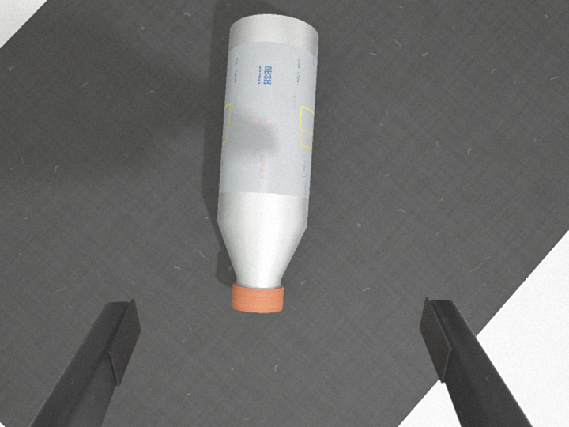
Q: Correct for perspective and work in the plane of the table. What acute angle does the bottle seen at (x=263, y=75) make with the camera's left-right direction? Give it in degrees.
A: about 86 degrees
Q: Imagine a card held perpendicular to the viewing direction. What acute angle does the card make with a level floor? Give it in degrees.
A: about 3 degrees
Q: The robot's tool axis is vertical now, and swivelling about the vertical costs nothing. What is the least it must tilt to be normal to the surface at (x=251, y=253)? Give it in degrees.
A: about 26 degrees
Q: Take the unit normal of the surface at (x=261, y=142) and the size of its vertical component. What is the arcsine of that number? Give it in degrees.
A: about 84 degrees
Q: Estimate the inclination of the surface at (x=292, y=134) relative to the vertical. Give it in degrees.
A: about 60 degrees
